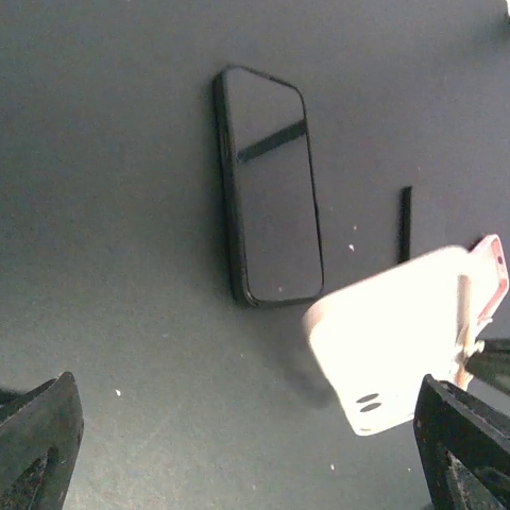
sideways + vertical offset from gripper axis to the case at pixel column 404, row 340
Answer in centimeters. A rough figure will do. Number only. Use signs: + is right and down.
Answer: 8, 6
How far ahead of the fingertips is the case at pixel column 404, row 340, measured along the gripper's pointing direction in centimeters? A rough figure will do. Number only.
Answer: 11
